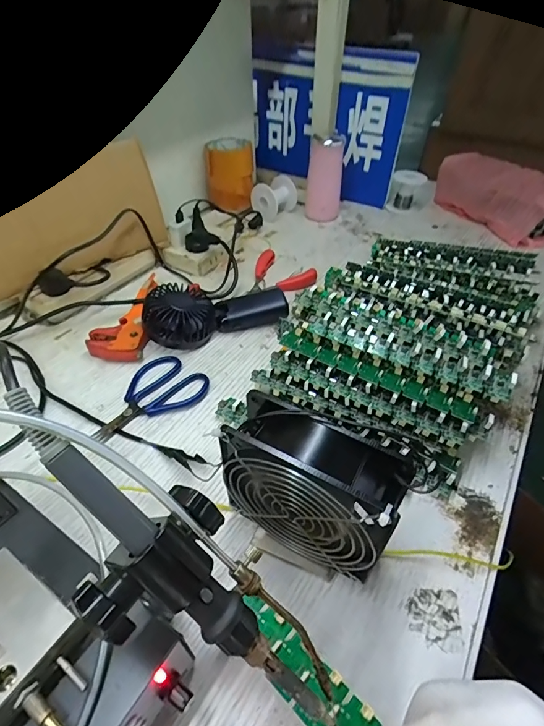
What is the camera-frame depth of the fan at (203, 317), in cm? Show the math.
Edges: (142, 312), (287, 316)
Real span parallel to the image plane ≈ 18.8 cm
Apparent span = √((287 − 142)² + (316 − 312)²) = 145 px
Focal length ≈ 400 px
Distance = focal length × real span / apparent span = 400 × 18.8 / 145 = 51.9 cm
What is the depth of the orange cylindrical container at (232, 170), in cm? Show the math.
Edges: (228, 137), (231, 211)
Real span parallel to the image plane ≈ 14.1 cm
Apparent span = √((231 − 228)² + (211 − 137)²) = 74 px
Distance = focal length × real span / apparent span = 400 × 14.1 / 74 = 76.2 cm
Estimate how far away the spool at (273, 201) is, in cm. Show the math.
Edges: (253, 209), (295, 185)
Real span parallel to the image plane ≈ 9.3 cm
Apparent span = √((295 − 253)² + (209 − 185)²) = 48 px
Distance = focal length × real span / apparent span = 400 × 9.3 / 48 = 77.5 cm
